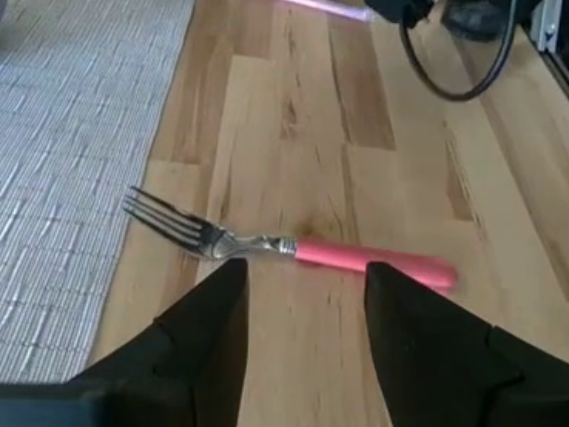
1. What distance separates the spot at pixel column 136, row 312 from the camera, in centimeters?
Approximately 25.4 cm.
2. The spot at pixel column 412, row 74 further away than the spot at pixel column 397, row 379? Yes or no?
Yes.
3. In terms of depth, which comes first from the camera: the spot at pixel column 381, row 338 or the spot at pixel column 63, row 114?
The spot at pixel column 381, row 338.
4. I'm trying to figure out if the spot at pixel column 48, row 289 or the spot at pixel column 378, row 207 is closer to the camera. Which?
The spot at pixel column 48, row 289.
